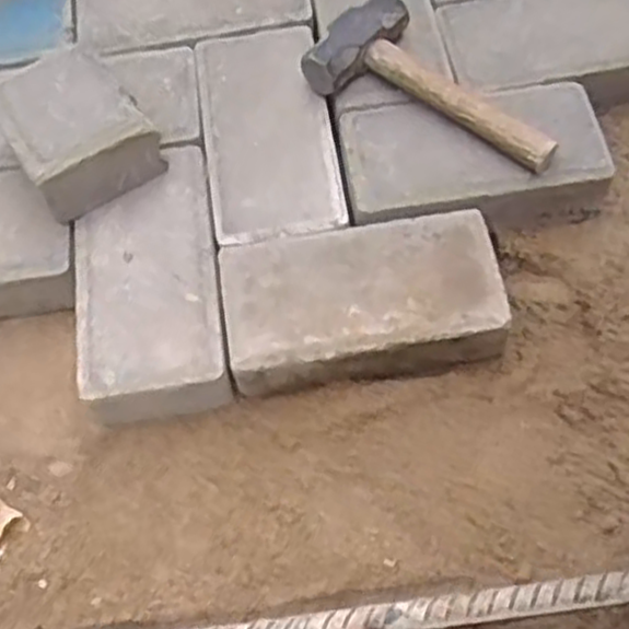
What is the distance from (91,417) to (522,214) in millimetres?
374

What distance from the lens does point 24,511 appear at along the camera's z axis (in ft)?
2.045

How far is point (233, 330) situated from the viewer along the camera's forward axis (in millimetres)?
615

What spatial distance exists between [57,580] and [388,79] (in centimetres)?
44.8

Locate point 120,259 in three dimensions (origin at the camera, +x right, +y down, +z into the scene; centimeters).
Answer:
(-14.5, -4.2, 64.6)

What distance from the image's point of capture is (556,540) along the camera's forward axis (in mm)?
590

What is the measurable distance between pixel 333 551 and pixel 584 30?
0.485 m

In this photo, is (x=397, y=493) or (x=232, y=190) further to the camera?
(x=232, y=190)

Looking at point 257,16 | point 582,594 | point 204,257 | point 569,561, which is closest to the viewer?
point 582,594

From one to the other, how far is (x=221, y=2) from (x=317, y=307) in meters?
0.310

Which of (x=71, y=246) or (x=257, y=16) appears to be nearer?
(x=71, y=246)

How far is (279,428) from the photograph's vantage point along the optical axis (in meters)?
0.632

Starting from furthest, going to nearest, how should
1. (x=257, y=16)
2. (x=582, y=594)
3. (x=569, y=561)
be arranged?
(x=257, y=16)
(x=569, y=561)
(x=582, y=594)

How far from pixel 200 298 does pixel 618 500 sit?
335 mm

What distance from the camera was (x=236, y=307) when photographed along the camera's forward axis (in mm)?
622

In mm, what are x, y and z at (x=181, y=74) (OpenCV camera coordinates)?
(-113, -204, 718)

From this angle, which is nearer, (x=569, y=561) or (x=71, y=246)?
(x=569, y=561)

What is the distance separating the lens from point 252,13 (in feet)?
2.414

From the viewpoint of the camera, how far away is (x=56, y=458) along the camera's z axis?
65.4 cm

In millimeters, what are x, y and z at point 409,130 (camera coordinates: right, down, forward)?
(76, -147, 669)

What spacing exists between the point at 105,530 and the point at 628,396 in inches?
15.40

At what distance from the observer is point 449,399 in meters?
0.639

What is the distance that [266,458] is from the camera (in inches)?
24.57
